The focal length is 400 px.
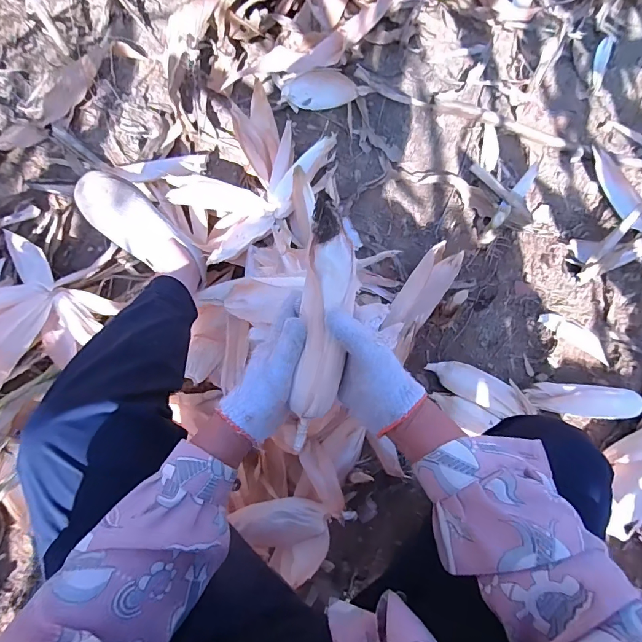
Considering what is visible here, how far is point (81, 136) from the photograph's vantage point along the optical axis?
912mm

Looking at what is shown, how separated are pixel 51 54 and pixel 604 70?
1349 mm

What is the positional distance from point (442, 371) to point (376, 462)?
209 millimetres

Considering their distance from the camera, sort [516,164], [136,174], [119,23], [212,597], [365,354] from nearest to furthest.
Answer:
[365,354], [212,597], [136,174], [516,164], [119,23]

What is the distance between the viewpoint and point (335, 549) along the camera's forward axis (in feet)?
2.345

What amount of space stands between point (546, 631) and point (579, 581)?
0.052 meters

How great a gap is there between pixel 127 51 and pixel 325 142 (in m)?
0.585

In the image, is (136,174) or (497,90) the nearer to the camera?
(136,174)

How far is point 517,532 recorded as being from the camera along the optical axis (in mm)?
299

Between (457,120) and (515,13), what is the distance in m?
0.334

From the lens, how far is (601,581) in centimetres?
27.1

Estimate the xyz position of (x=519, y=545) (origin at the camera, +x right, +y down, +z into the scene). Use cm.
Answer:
(14.9, 16.8, 29.6)

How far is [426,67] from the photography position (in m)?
0.973

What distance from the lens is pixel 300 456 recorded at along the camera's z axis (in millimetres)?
658

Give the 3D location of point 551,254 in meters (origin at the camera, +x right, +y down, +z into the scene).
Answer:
(0.499, -0.145, 0.854)

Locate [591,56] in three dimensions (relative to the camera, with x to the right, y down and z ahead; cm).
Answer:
(68.6, -66.7, 99.7)

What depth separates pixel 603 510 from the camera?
35.4 cm

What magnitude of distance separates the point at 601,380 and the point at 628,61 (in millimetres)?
850

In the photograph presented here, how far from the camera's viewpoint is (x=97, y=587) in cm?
32.0

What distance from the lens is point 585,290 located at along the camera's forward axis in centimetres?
83.1

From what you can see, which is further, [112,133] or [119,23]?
[119,23]

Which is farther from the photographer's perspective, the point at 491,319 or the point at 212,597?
the point at 491,319

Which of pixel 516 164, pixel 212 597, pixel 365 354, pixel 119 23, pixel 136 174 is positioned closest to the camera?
pixel 365 354
